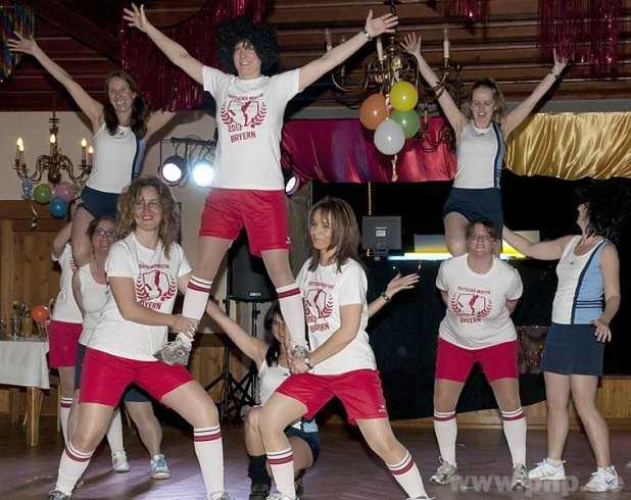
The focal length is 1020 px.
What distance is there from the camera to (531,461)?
7.06 meters

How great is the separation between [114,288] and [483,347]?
7.18ft

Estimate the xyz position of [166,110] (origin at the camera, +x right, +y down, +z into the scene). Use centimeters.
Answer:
(-99, -93, 677)

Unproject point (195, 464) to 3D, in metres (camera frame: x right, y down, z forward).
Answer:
(-0.80, 1.44, 6.82)

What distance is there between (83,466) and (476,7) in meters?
3.57

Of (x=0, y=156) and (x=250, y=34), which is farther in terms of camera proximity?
(x=0, y=156)

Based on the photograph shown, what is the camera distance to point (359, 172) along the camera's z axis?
962cm

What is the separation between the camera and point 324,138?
961 cm

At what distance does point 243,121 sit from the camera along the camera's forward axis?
4.86 meters

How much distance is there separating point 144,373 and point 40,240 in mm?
6050

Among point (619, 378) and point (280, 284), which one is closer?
point (280, 284)

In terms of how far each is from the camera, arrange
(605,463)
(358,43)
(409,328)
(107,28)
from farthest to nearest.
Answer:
(409,328), (107,28), (605,463), (358,43)

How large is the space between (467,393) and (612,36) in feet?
12.0

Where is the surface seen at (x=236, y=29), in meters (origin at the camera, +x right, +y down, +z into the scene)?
(-0.39, -1.08, 4.97)

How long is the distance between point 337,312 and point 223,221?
839 millimetres

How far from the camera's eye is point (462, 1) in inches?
249

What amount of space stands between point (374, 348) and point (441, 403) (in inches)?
124

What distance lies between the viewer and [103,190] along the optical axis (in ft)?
19.9

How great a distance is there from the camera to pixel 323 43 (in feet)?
26.8

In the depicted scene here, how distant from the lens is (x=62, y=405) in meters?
6.48

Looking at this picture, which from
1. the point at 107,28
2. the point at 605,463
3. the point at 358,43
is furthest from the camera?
the point at 107,28

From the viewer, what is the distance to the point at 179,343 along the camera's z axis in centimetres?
467

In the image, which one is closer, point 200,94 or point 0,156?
point 200,94
